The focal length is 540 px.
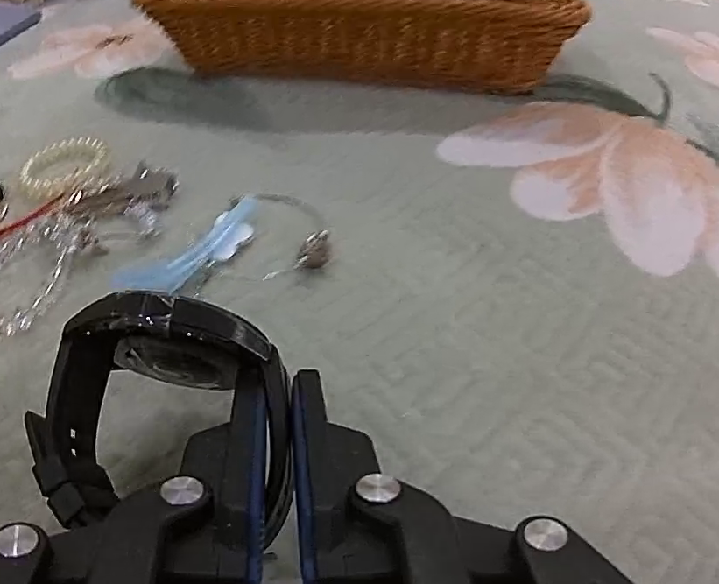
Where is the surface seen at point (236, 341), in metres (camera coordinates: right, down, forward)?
(-0.026, 0.010, 0.110)

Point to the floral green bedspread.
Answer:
(542, 365)

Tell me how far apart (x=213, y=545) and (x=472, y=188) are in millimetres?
202

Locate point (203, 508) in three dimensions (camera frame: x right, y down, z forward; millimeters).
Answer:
(-23, 34, 75)

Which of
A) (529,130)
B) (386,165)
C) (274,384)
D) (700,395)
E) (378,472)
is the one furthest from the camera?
(529,130)

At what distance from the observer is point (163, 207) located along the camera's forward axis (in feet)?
0.752

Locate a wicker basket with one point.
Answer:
[366, 31]

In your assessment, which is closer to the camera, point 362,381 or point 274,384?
point 274,384

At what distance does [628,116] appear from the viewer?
0.988ft

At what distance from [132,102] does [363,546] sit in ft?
1.055

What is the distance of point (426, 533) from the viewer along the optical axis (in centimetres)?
7.2

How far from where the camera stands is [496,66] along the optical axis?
0.294 metres

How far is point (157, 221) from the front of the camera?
222 mm

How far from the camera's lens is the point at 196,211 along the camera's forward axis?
22.8 centimetres

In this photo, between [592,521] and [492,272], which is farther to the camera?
[492,272]

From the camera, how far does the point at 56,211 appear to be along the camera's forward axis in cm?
22.8

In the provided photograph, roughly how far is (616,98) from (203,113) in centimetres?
27.2

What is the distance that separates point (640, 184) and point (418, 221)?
0.415 feet

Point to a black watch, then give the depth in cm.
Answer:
[175,339], 11.1 cm

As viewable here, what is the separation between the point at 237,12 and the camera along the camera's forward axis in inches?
10.93
